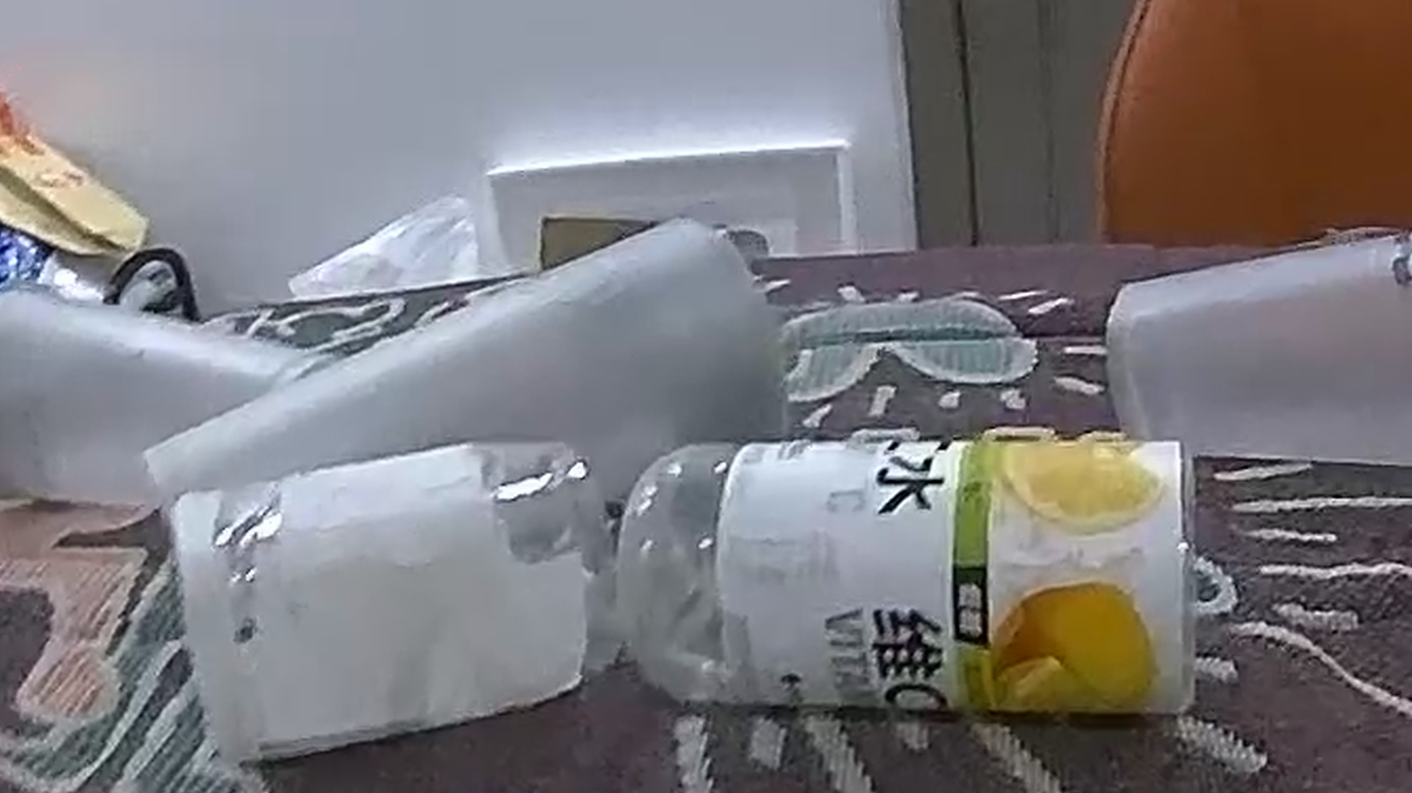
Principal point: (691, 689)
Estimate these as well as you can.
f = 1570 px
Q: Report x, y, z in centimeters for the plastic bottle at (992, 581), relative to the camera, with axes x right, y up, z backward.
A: 6.2, 0.8, -33.2
